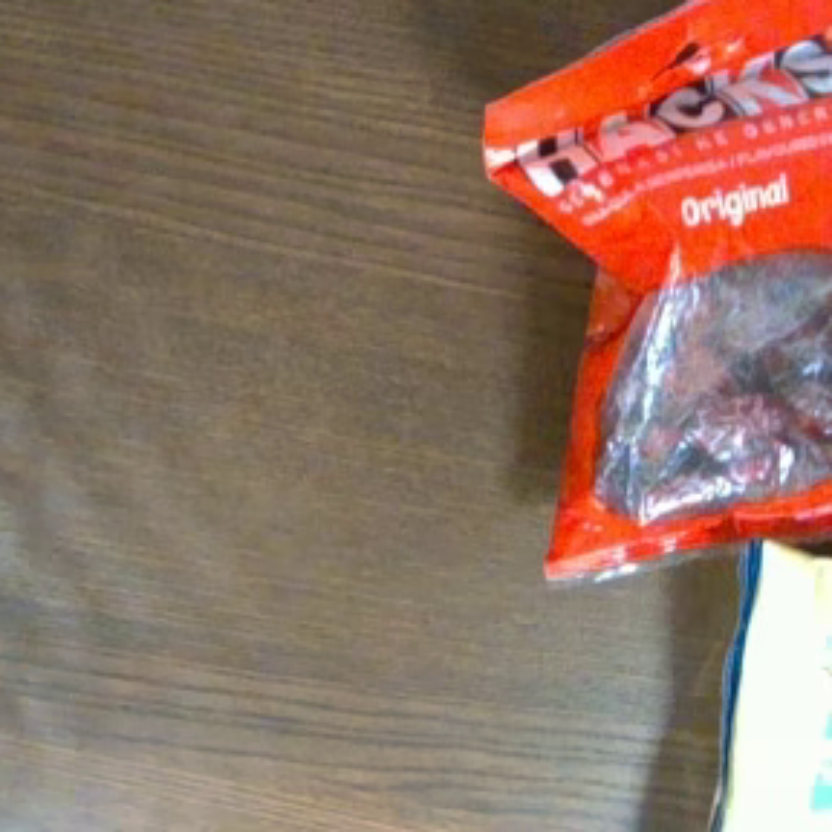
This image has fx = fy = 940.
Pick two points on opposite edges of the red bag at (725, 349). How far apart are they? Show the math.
Physical span ≈ 14.1 cm
Edges: (675, 13), (753, 536)
Span in the image = √((753 − 675)² + (536 − 13)²) = 529 px
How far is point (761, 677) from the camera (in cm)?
26.1
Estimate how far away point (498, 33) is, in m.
0.274
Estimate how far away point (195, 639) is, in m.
0.303
